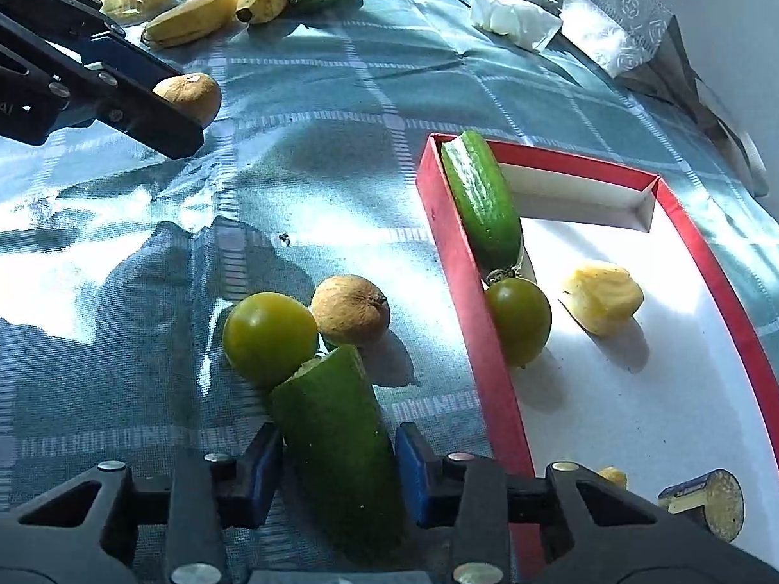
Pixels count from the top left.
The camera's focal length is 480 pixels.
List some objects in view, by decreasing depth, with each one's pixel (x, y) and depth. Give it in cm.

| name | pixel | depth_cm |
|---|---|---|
| yellow fruit piece | [601, 297] | 20.5 |
| yellow fruit piece | [520, 311] | 18.3 |
| yellow fruit piece | [349, 309] | 18.1 |
| yellow fruit piece | [198, 95] | 16.5 |
| yellow fruit piece | [267, 337] | 16.0 |
| cut eggplant piece | [714, 500] | 14.4 |

